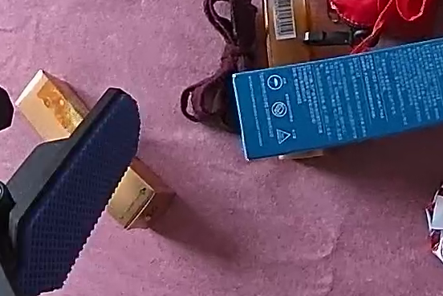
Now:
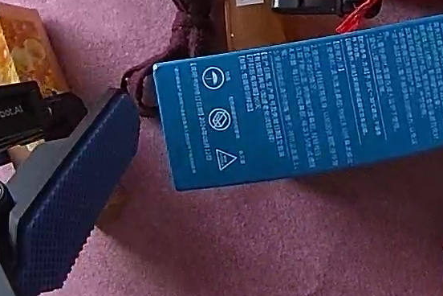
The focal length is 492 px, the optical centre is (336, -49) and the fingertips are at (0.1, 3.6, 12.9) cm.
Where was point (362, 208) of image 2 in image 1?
[364, 184]
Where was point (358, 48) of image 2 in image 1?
[368, 62]
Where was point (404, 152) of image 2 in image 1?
[400, 130]
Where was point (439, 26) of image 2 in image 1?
[419, 49]
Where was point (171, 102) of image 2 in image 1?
[245, 99]
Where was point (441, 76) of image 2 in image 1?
[421, 80]
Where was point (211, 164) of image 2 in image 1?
[273, 139]
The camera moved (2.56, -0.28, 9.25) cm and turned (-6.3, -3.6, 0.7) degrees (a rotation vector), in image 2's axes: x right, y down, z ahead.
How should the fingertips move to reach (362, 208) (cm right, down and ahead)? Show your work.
Match in image 1: (364, 184)
Lens distortion: noticeable, but triangulation still works here
Without the rotation = (364, 184) rotated by (6.3, 3.6, -0.7) degrees = (396, 121)
Parallax in y = 121 − 208 = -87 px
Pixels from centre = 121 − (-49) = 170 px
Depth = (focal length × move down − pixels from centre × move ahead) ÷ parallax = (492 × (-0.28) − 170 × 9.25) ÷ (-87) = (-137.76 − 1572.5) ÷ (-87) = -1710.26 ÷ (-87) = 19.7 cm
Right of the camera ≈ 1.1 cm
Down from the camera ≈ 11.4 cm
Offset = (right, down, depth) − fingertips = (1.1, 11.4, 19.7) − (0.1, 3.6, 12.9) = (1.0, 7.8, 6.8) cm
If I closed now, would that point be between the fingertips? no
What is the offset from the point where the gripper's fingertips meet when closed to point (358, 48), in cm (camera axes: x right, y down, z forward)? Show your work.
Match in image 1: (368, 62)
Lens distortion: small
Without the rotation = (368, 62) rotated by (6.3, 3.6, -0.7) degrees = (399, 6)
Parallax in y = 6 − 48 = -42 px
Pixels from centre = 6 − (-49) = 55 px
Depth = (focal length × move down − pixels from centre × move ahead) ÷ parallax = (492 × (-0.28) − 55 × 9.25) ÷ (-42) = (-137.76 − 508.75) ÷ (-42) = -646.51 ÷ (-42) = 15.4 cm
Right of the camera = (x − centre x) × depth ÷ focal length = (358 − 336) × 15.4 ÷ 492 = 0.7 cm
Down from the camera = (y − centre y) × depth ÷ focal length = (48 − (-49)) × 15.4 ÷ 492 = 3.0 cm
Offset = (right, down, depth) − fingertips = (0.7, 3.0, 15.4) − (0.1, 3.6, 12.9) = (0.6, -0.6, 2.5) cm
If I closed now, would that point be between the fingertips? no
